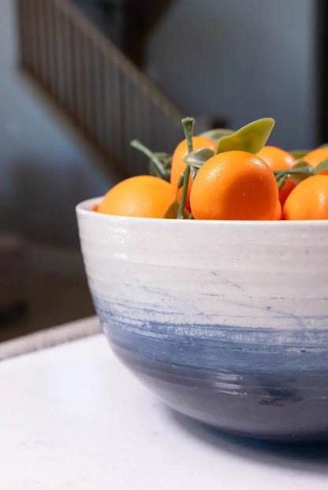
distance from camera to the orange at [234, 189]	67 cm
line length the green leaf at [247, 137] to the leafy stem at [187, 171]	5 cm
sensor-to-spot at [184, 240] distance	65 cm
